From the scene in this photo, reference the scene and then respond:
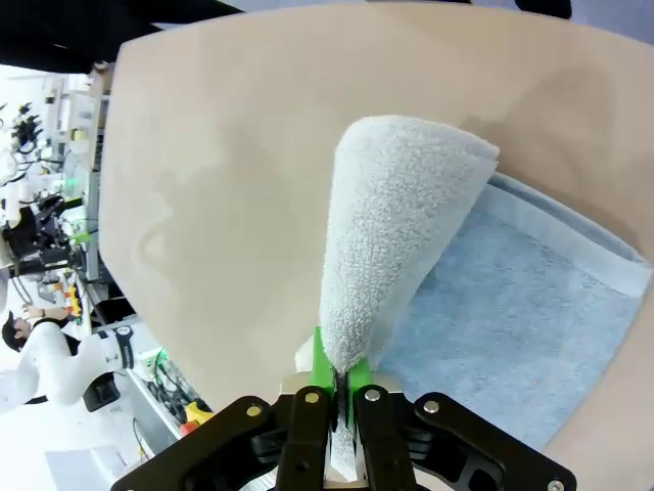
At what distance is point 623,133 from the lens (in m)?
0.177

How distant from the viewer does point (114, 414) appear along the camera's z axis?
255.3 cm

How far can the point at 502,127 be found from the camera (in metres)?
0.234

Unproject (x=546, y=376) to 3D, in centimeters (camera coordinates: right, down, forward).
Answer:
(14.2, 8.2, 20.3)

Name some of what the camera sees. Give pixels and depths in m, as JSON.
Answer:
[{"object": "blue towel", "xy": [515, 328], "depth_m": 0.219}, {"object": "cream-white towel", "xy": [393, 230], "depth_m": 0.128}]

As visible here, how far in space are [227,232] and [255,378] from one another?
0.194 meters

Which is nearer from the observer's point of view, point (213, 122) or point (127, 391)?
point (213, 122)

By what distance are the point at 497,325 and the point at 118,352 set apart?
959mm

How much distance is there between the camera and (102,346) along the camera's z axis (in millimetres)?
839

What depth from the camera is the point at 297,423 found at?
89mm

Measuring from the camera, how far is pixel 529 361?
0.694ft

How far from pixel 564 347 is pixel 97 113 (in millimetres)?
1960

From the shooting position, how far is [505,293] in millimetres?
223

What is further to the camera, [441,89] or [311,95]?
[311,95]

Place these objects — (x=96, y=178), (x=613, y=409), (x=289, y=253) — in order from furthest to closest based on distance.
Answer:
(x=96, y=178), (x=289, y=253), (x=613, y=409)

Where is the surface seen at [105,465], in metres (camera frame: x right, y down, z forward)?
(-0.971, 0.935, 1.210)

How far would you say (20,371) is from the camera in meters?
0.673

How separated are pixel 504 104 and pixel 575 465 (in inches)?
11.14
